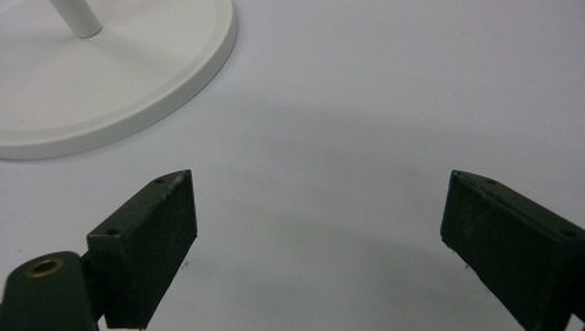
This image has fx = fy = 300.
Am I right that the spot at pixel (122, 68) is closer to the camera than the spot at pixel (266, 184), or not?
No.
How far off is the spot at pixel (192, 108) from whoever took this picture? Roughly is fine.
That's 0.17 m.
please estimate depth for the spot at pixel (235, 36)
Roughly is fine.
Maybe 0.20 m.
